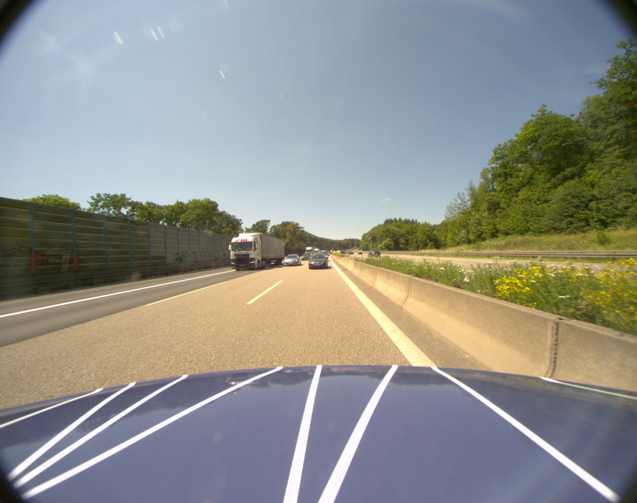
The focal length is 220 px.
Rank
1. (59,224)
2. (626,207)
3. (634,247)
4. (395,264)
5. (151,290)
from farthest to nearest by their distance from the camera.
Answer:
(626,207) > (634,247) > (59,224) > (151,290) > (395,264)

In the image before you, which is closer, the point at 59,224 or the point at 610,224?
the point at 59,224

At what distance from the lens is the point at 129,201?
50250 millimetres

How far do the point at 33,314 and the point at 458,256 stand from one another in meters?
40.8

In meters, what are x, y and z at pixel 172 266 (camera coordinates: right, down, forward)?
(-13.99, 1.23, 21.21)

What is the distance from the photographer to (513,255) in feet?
80.3

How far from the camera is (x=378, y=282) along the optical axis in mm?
8550

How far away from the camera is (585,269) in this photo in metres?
13.7

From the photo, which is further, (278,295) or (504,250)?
(504,250)

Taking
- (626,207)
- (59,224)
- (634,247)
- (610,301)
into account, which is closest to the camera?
(610,301)

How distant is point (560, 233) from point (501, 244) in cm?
573

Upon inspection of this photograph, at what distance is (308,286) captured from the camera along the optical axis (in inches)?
429

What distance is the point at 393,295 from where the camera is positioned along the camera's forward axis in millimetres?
6632

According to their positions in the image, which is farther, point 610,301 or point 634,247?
point 634,247

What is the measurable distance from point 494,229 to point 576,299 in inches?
1690

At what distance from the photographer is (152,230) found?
20.7 meters

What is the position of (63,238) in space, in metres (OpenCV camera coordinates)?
(-15.50, -0.96, 13.53)

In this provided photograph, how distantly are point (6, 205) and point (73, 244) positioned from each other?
343 centimetres

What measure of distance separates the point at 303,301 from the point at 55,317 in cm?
760

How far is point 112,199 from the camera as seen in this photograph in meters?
50.3

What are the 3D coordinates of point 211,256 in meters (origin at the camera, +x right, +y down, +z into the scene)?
(-15.02, 0.27, 31.20)

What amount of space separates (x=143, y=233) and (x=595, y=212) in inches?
1729

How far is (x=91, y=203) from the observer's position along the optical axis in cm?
4883
